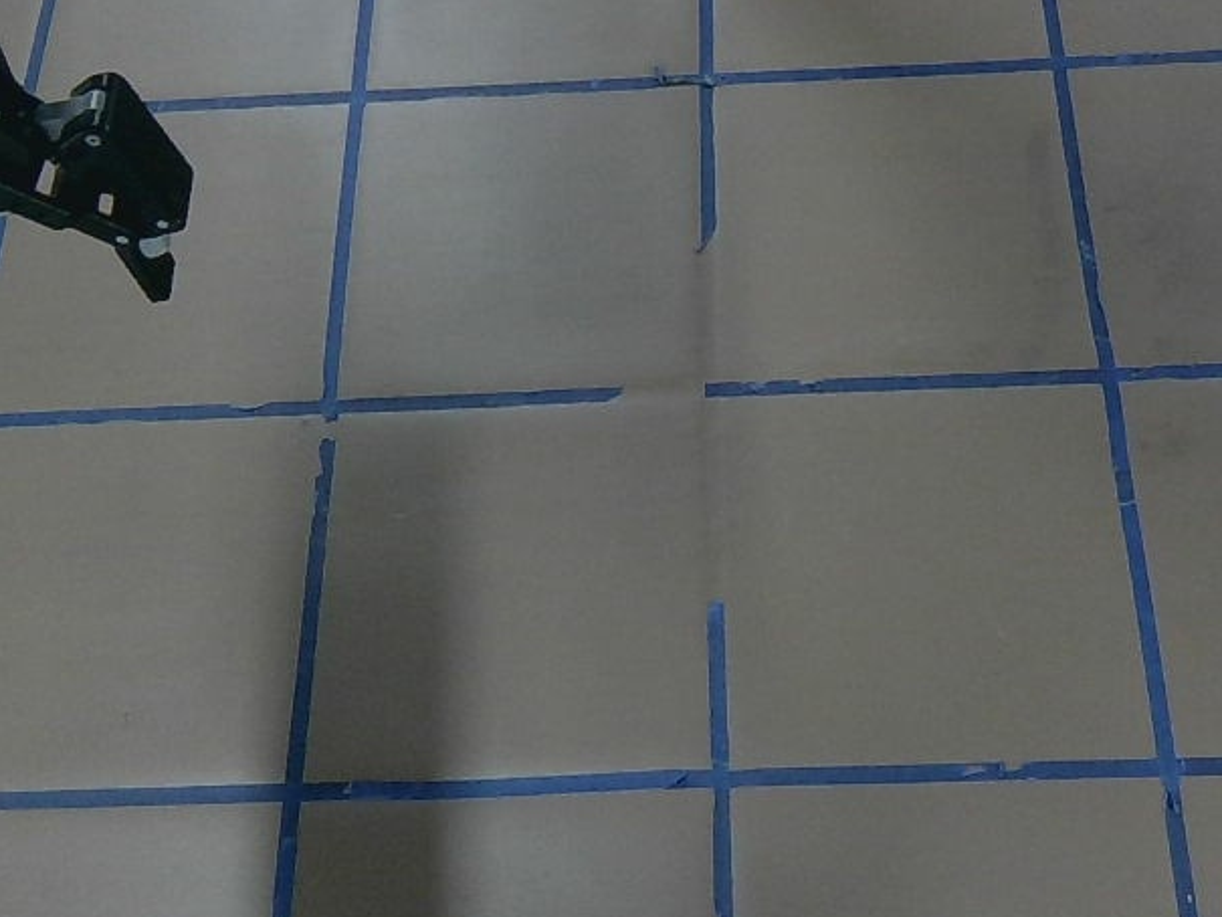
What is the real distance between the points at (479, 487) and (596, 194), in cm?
22.0
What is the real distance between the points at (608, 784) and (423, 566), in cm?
17.3
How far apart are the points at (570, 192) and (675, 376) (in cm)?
15.5
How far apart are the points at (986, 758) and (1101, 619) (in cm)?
10.7
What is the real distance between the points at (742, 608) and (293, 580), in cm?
26.9
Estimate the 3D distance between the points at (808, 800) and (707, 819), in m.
0.056
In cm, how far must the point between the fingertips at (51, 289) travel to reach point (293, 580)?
31.3
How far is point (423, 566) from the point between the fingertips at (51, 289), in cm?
32.3
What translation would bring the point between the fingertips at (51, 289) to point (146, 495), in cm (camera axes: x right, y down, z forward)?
-7.5, 10.1, 30.0
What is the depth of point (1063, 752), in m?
0.781
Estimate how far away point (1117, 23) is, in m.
0.983
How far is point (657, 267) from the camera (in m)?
0.920
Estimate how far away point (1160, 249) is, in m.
0.907
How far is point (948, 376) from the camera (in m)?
0.878
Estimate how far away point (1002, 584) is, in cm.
82.5
